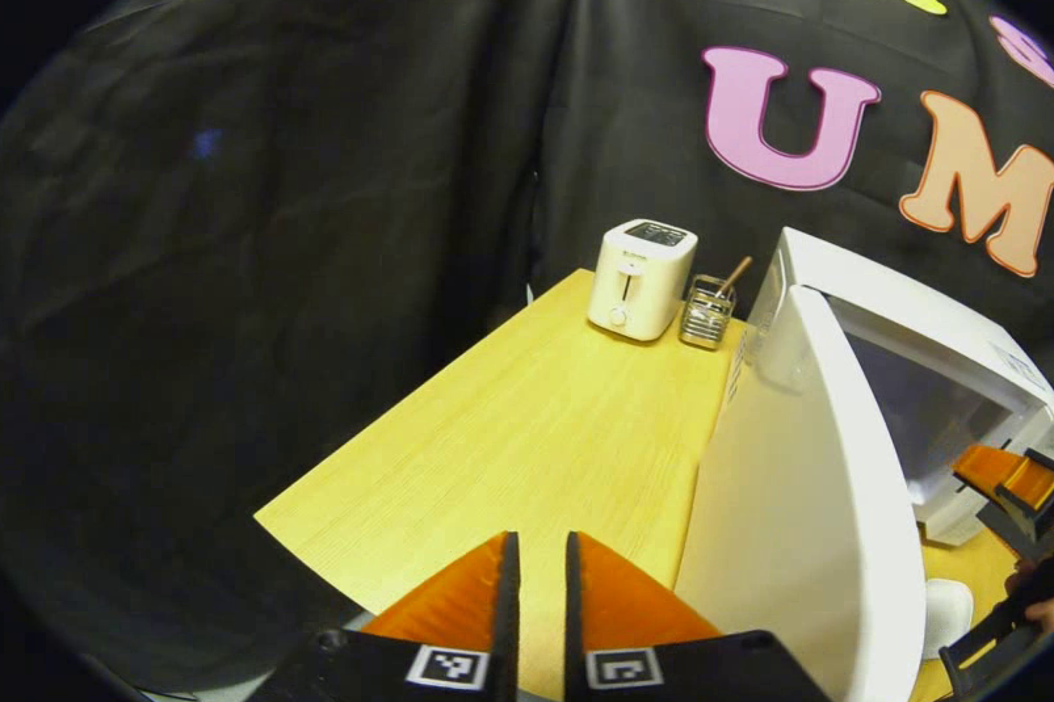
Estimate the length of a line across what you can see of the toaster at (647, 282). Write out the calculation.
Physical span ≈ 13.0 cm
Edge pixels: (595, 269), (682, 291)
Span in the image = sqrt((682 - 595)^2 + (291 - 269)^2) = 90 px
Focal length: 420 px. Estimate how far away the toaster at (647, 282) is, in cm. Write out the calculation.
Distance = focal length * physical span / span in the image = 420 * 13.0 / 90 = 60.7 cm
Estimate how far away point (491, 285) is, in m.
0.841
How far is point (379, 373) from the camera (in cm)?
59.4
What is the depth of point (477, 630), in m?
0.073
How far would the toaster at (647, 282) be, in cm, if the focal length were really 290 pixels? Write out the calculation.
Distance = focal length * physical span / span in the image = 290 * 13.0 / 90 = 41.9 cm
